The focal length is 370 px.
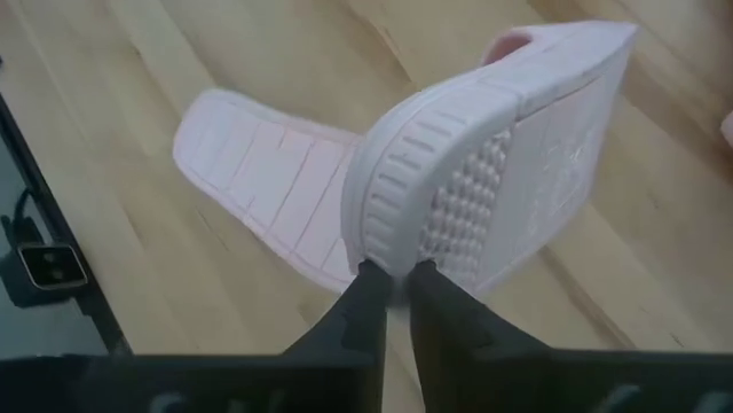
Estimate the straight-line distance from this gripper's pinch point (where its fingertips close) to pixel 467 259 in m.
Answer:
0.040

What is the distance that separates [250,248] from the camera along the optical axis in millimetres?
313

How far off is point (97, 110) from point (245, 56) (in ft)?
0.516

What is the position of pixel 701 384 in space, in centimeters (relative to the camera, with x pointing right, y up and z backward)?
(3.2, -1.7, -3.5)

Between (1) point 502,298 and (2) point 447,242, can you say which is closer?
(2) point 447,242

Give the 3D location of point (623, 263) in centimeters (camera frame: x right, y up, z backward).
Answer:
(19.2, -4.0, -26.8)

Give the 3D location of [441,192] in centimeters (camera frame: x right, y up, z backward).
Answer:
(2.3, 0.5, -10.8)

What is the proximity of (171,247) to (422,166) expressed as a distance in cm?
29.3

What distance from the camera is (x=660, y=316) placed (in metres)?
0.262

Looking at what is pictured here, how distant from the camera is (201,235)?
1.059ft

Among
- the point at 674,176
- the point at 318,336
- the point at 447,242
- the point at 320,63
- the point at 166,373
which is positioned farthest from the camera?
the point at 320,63

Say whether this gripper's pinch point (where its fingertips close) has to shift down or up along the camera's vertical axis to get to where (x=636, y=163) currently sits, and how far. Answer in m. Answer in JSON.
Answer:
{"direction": "up", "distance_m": 0.051}

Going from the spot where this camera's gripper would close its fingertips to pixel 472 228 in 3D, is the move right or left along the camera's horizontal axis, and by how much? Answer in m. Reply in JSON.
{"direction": "right", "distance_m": 0.029}

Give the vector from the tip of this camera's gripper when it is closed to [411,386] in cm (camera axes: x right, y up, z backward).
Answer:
(2.8, -11.7, -17.2)

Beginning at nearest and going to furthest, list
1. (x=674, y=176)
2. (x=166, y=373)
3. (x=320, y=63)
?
(x=166, y=373) < (x=674, y=176) < (x=320, y=63)

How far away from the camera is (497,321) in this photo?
6.8 centimetres

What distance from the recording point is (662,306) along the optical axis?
0.860 feet

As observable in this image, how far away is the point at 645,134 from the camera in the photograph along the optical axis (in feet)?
0.863

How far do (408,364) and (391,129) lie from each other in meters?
0.222

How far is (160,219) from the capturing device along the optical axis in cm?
33.0

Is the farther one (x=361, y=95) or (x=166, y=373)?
(x=361, y=95)

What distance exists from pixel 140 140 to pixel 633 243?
0.423 metres

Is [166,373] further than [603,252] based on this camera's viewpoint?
No

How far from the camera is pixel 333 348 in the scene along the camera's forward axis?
5.8 cm

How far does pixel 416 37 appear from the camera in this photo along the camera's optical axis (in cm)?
31.2

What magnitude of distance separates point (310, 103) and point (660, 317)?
1.029 feet

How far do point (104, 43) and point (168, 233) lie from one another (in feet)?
0.678
